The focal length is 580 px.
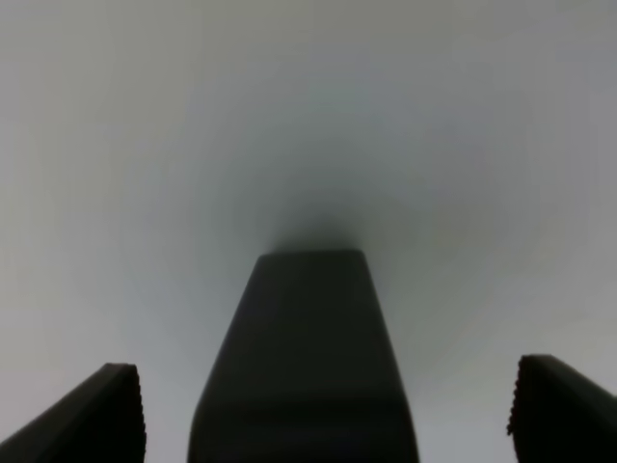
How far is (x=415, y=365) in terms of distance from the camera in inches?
7.36

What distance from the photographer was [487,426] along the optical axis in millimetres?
192

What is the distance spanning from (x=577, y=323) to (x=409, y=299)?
5.3 cm

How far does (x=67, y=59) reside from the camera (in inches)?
6.52

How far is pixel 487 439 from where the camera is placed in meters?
0.193

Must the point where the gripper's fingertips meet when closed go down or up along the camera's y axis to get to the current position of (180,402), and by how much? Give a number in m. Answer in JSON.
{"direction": "down", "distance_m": 0.024}

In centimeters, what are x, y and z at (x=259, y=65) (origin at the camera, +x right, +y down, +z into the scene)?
(-1.5, -4.8, 16.7)

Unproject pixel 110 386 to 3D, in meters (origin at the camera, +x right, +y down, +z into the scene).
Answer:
(-0.036, 0.027, 0.106)

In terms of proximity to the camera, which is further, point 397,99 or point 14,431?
point 14,431

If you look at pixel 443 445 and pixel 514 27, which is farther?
pixel 443 445

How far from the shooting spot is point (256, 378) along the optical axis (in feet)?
0.303

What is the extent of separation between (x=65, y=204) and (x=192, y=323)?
0.052 meters

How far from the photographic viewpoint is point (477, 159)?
6.81 inches

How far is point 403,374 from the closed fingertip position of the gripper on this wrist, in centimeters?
7.0

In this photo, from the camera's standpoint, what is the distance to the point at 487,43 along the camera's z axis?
0.166 metres

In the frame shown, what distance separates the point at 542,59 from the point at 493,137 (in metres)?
0.025

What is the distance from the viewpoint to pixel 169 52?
16.5 cm

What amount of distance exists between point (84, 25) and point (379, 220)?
0.100 metres

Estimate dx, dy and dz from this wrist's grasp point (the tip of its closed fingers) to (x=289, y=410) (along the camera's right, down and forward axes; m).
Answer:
(-0.007, -0.005, -0.039)

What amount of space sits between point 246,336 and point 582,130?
0.120m

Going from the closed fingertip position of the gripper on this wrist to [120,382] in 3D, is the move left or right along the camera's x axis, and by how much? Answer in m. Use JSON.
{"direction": "left", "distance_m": 0.039}

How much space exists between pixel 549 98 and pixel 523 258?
1.86 inches

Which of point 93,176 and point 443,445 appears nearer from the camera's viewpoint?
point 93,176

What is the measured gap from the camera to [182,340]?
7.27 inches

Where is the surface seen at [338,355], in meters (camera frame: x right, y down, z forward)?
(0.004, 0.021, 0.099)
